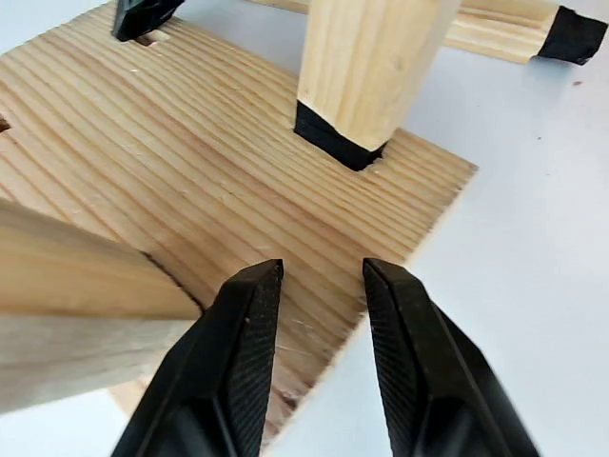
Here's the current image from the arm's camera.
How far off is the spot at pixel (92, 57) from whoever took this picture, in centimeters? Approximately 16.0 centimeters.
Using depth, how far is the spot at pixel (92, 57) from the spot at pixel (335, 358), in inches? Approximately 8.0 inches.
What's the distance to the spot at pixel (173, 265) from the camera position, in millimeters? Approximately 106 millimeters.
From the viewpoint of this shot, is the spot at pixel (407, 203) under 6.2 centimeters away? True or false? False.
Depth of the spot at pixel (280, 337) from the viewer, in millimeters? Approximately 99 millimeters.
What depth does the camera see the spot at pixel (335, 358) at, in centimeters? Approximately 9.4 centimeters.
